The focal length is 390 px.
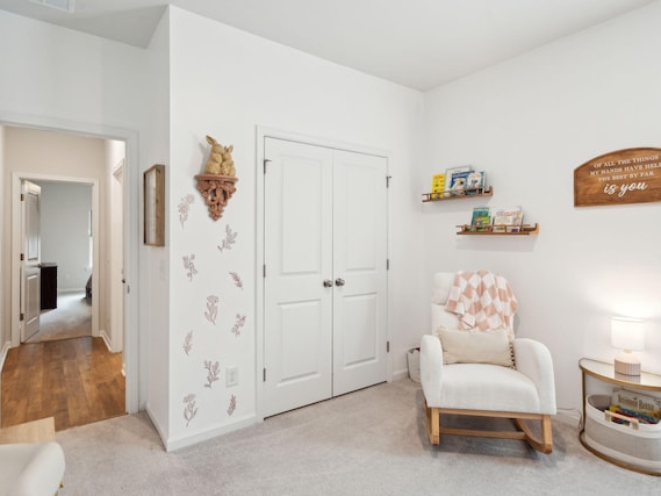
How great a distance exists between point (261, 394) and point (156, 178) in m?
1.54

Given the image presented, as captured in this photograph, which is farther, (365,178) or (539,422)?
(365,178)

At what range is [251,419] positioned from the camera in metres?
2.57

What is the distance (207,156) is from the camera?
2.41 metres

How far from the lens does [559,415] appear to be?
260 cm

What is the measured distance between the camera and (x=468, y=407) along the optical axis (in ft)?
7.14

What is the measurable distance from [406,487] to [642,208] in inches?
80.4

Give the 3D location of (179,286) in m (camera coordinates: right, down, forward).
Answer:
(-0.89, 0.23, 2.31)

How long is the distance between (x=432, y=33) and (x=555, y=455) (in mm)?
2673

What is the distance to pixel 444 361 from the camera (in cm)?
250

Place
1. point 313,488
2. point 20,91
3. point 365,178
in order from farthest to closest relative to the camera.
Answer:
point 365,178, point 20,91, point 313,488

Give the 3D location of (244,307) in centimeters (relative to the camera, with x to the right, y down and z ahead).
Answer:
(-56, 39, 255)

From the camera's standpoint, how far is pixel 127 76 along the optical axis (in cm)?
268

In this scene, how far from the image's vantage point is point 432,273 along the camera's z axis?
3.47 metres

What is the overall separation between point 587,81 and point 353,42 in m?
1.54

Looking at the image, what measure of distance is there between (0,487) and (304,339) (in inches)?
82.1

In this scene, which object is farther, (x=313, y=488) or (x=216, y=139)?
(x=216, y=139)

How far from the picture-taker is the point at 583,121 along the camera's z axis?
8.13 feet

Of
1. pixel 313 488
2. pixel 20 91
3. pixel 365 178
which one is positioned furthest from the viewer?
pixel 365 178

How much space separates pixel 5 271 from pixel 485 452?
16.0ft

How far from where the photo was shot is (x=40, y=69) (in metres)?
2.40

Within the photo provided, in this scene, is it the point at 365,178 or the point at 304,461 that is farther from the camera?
the point at 365,178

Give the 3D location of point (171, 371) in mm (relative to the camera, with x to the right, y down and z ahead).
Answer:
(-930, 720, 2289)
